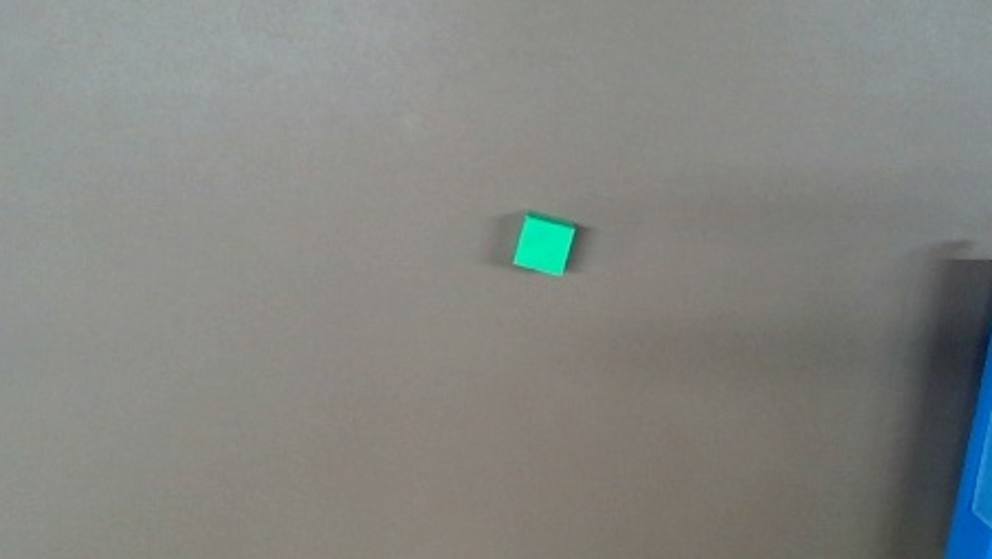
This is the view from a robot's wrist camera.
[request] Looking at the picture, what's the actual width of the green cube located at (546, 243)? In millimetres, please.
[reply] It's about 37 mm across.
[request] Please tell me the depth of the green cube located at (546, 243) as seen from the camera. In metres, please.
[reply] Roughly 0.579 m from the viewpoint.
